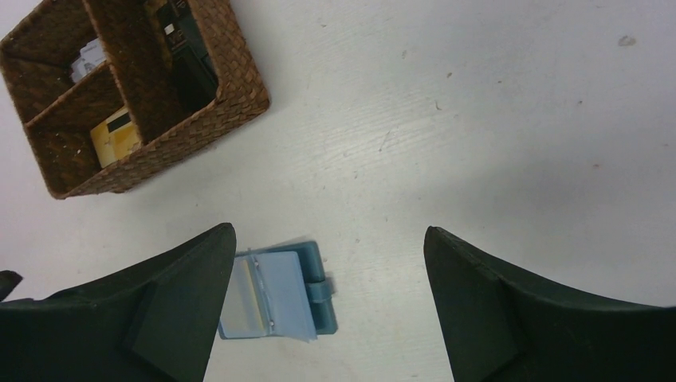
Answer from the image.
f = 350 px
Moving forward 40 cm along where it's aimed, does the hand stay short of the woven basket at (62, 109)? No.
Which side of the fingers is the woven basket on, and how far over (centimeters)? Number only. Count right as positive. -30
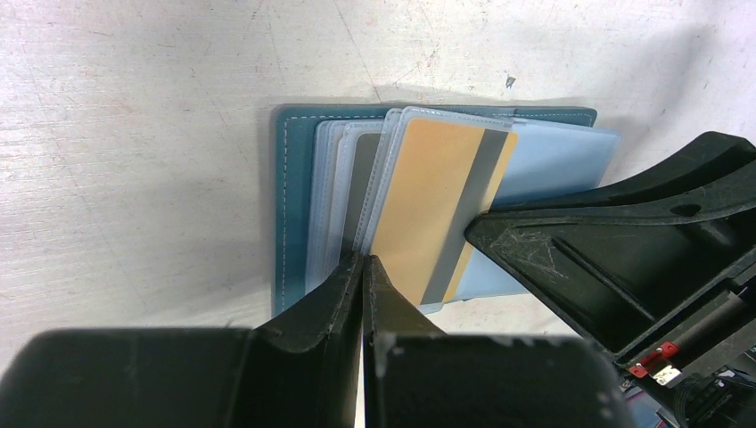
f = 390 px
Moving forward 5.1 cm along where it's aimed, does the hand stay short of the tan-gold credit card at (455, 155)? No.
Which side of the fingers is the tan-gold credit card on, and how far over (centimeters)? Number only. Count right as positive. 3
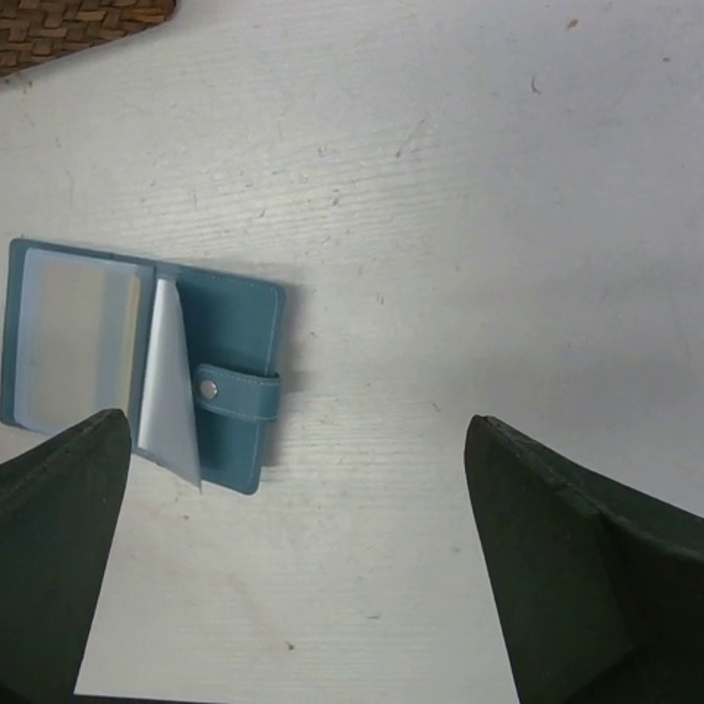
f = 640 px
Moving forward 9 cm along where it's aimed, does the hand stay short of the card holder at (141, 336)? Yes.
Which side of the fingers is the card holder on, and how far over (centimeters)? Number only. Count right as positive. -8
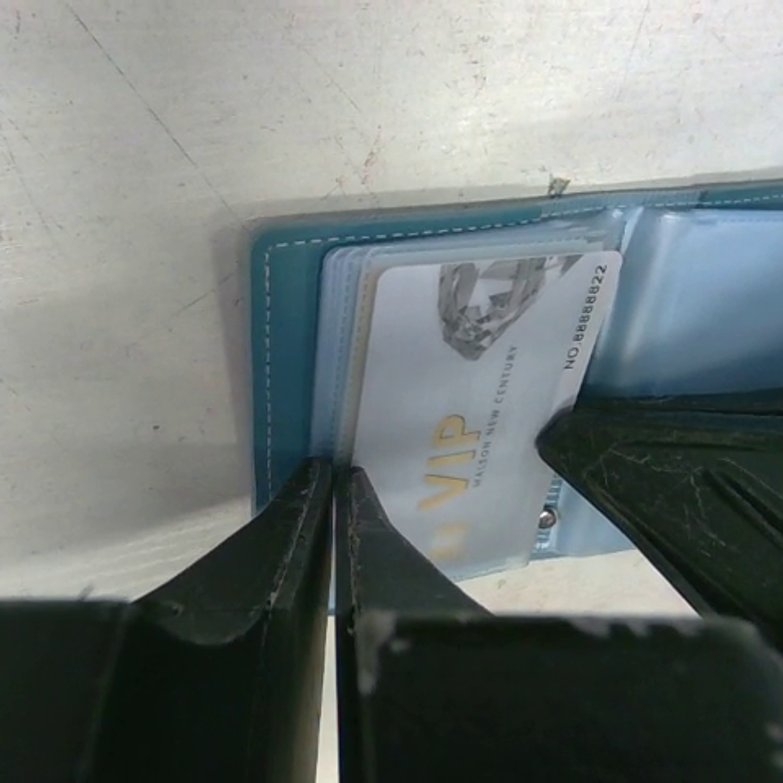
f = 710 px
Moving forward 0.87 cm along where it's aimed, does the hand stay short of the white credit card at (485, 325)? Yes.
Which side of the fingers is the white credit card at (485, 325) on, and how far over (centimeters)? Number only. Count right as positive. 3
